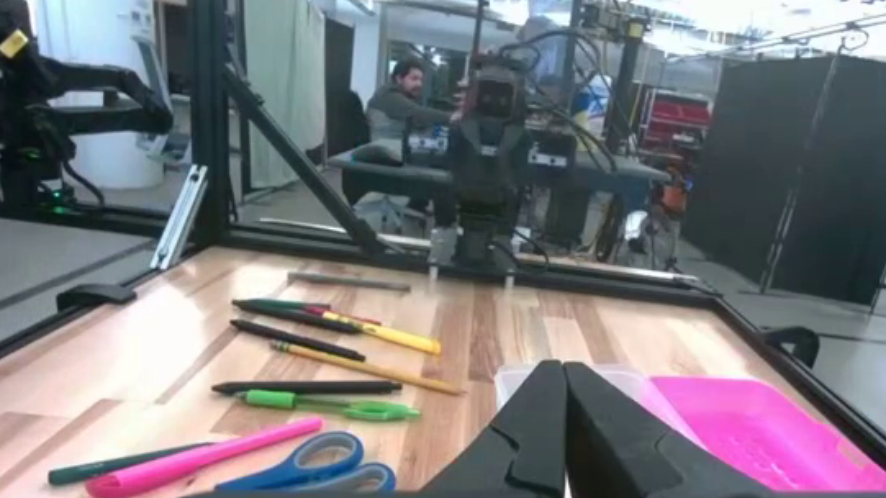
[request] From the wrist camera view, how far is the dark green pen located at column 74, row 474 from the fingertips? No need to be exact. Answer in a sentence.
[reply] The distance separating the dark green pen located at column 74, row 474 from the fingertips is 342 mm.
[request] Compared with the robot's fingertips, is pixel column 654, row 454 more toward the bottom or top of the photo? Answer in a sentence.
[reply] Pixel column 654, row 454 is closer to the bottom edge than the robot's fingertips.
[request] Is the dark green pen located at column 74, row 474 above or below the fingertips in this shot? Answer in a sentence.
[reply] The dark green pen located at column 74, row 474 appears below the fingertips in the shot.
